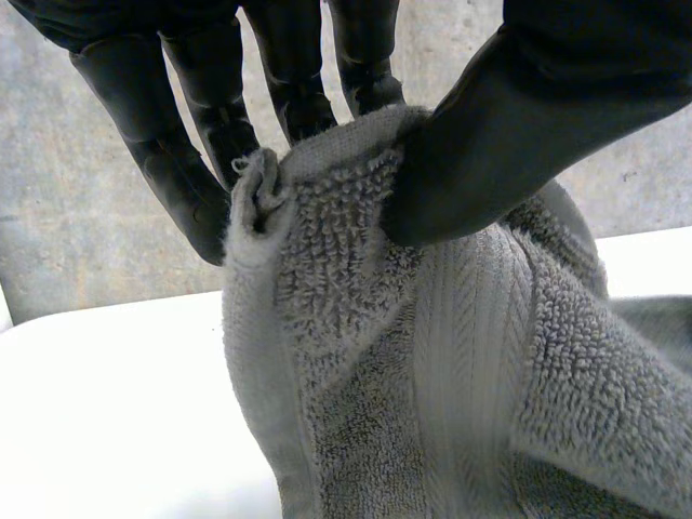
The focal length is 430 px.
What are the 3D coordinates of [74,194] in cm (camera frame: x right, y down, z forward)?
(-36.1, -9.2, 55.7)

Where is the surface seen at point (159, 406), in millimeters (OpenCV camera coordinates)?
(-148, 112, 332)

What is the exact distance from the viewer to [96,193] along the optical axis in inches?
22.15

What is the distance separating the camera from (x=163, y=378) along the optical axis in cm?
37.4

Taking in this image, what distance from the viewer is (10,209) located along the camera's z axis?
54.6cm

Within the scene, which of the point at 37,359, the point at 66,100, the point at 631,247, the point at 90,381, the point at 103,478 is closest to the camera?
the point at 103,478

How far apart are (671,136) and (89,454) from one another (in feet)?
3.077

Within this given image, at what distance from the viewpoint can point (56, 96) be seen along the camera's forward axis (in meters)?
0.527

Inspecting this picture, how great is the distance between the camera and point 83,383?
0.377 metres

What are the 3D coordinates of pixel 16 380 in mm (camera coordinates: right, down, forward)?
(-311, 110, 396)

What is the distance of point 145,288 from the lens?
1.986 feet

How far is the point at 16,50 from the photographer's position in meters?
0.508

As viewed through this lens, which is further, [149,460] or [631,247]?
[631,247]

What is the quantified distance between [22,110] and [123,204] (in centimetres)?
15.8

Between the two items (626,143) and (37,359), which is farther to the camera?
(626,143)

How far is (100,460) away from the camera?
277 millimetres

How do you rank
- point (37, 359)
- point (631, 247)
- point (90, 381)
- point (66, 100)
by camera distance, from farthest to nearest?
point (631, 247) → point (66, 100) → point (37, 359) → point (90, 381)

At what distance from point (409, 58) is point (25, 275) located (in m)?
0.610

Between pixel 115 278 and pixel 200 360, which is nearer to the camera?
pixel 200 360

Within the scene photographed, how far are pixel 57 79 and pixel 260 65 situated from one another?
0.250m

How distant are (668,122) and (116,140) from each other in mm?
879

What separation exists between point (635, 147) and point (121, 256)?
844 mm

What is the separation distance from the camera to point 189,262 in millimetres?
610
